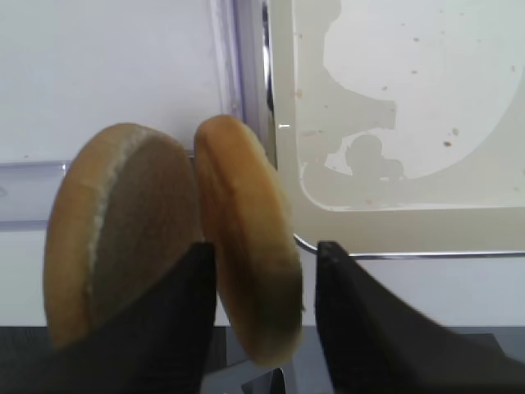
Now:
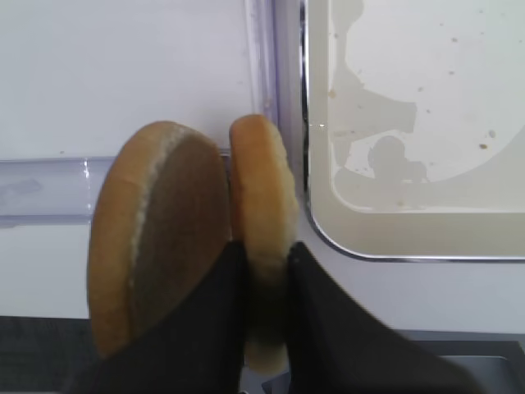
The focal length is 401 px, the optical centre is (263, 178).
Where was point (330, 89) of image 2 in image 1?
[296, 89]
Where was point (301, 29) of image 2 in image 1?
[264, 30]
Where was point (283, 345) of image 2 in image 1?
moved
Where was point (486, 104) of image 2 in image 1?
[448, 102]
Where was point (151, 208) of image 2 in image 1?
[110, 212]
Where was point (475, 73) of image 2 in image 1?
[437, 72]
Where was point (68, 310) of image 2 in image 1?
[38, 317]
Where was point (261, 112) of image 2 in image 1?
[229, 112]
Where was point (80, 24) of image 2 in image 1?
[42, 25]
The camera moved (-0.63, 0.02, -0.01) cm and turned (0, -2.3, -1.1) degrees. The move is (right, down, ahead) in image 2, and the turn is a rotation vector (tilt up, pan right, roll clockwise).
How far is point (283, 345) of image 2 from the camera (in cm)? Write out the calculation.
Match in image 1: it moved, so can't triangulate
Depth ≈ 11.6 cm
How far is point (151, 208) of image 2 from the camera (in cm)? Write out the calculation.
Match in image 1: (110, 212)
Lens distortion: small
Corrected for the turn = (110, 212) rotated by (0, 2.3, 1.1) degrees = (128, 209)
Parallax in x = 128 - 151 = -23 px
Pixels from centre = 128 - 263 = -135 px
Depth = (focal length · move right - pixels from centre · move ahead) / parallax = (401 · (-0.63) - (-135) · (-0.01)) / (-23) = (-252.63 - 1.35) / (-23) = -253.98 / (-23) = 11.0 cm
